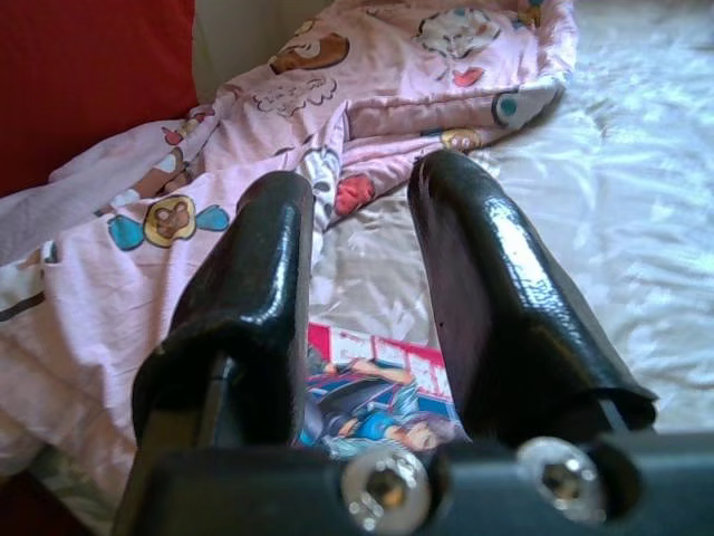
What is the distance between the camera and the comic near (368,392)? Give it in millimetres. Roughly is fine.
417 mm
Can you tell how far pixel (112,326) is from the camera? Give it in millimetres. Roughly is fine.
444 mm
Pixel (616,178) vs pixel (209,107), which is nearer the lens?
pixel (616,178)
How far into the scene is pixel (317,408), counting from the camera? Give it in millimetres. Roughly is fine.
407 mm
Pixel (209,107) from the comic near (368,392), distance? Give it in millimetres. Roughly is fine.
645 mm
How far is pixel (50,233) from me, looking through this camera? Give it in millimetres. Roughly is fine.
554 mm
